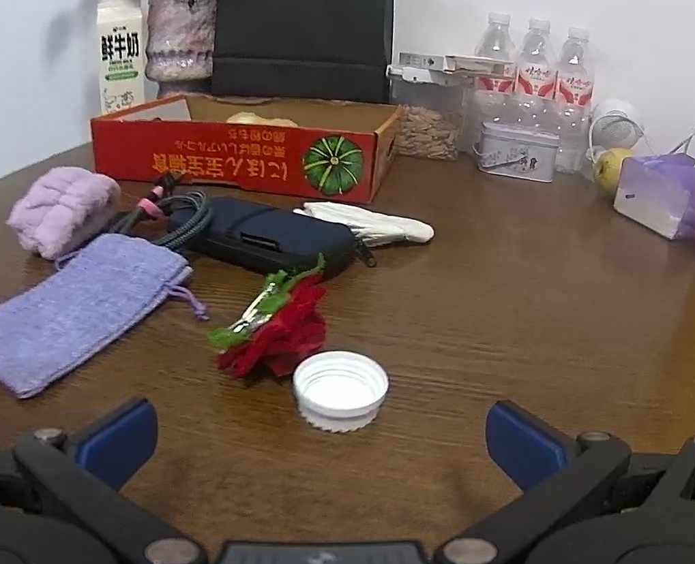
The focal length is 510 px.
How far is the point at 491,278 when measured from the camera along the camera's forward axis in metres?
0.36

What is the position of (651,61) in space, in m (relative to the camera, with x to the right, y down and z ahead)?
(0.485, -0.347, 0.640)

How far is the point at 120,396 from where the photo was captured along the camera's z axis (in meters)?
0.22

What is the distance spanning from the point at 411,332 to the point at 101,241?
0.22 meters

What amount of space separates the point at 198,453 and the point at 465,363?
0.15 m

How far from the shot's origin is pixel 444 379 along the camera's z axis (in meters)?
0.25

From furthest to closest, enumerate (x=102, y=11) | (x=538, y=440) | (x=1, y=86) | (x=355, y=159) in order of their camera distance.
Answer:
(x=1, y=86)
(x=102, y=11)
(x=355, y=159)
(x=538, y=440)

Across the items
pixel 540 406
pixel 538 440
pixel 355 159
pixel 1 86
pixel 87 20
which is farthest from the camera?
pixel 1 86

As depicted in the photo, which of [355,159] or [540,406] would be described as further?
[355,159]

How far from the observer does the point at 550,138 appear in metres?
0.62

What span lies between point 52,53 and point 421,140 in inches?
30.25

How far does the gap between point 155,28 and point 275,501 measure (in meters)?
0.72

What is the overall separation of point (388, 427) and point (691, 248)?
1.460 ft

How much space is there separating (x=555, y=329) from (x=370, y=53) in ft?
1.57

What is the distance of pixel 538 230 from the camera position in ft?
1.52

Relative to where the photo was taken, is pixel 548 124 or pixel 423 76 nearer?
pixel 423 76

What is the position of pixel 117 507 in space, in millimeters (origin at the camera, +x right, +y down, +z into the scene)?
(-33, 33, 63)

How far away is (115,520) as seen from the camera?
0.06 meters

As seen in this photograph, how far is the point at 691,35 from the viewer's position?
0.60 meters

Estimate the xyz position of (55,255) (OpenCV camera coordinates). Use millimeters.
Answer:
(-214, -20, 328)

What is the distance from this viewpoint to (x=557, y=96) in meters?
0.66

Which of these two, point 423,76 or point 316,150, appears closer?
point 316,150

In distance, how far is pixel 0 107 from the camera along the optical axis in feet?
2.98
